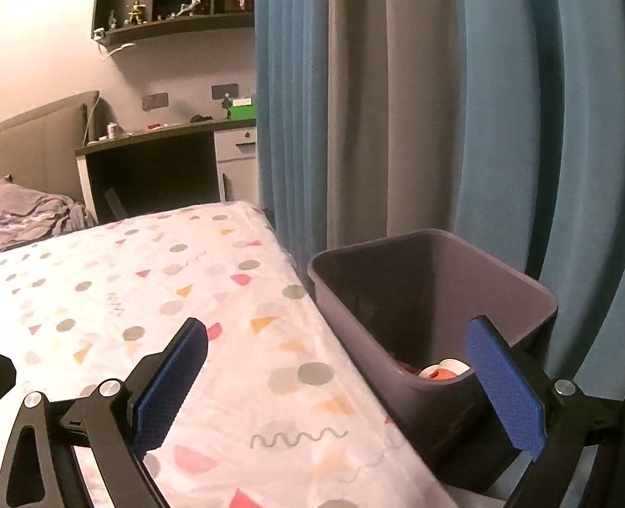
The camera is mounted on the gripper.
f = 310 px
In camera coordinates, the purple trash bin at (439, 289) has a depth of 47.5 cm.
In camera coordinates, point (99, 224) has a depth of 133.2 cm.
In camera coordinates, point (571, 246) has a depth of 25.9 cm.
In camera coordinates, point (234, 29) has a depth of 159.9 cm.
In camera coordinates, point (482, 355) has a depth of 9.0 cm.
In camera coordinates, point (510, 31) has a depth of 24.3 cm.
